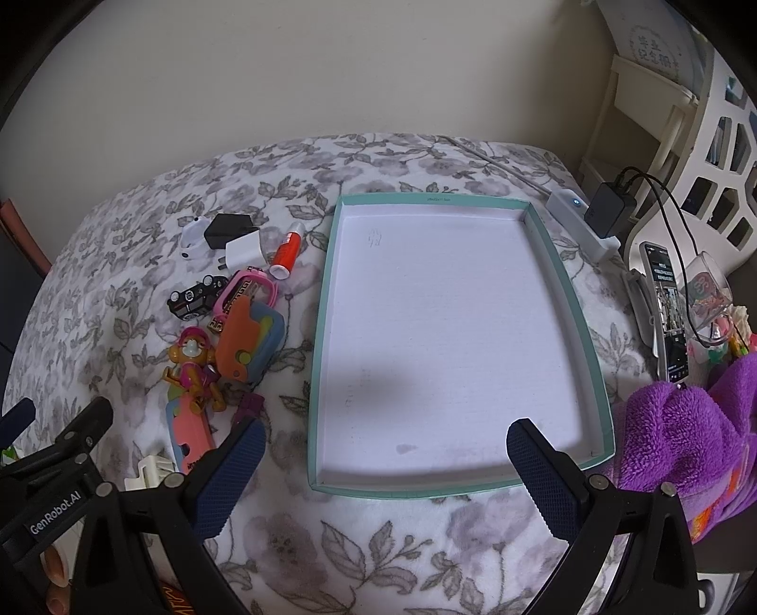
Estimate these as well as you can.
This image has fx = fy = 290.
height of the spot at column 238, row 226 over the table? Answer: around 2.3 cm
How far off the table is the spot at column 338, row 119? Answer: around 2.9 cm
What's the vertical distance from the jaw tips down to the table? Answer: around 8.9 cm
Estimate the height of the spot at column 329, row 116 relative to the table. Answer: around 3.7 cm
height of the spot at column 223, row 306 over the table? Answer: around 2.9 cm
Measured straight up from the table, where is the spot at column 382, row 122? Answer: around 1.8 cm
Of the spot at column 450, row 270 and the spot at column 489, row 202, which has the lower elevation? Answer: the spot at column 450, row 270
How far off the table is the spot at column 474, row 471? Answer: around 0.0 cm
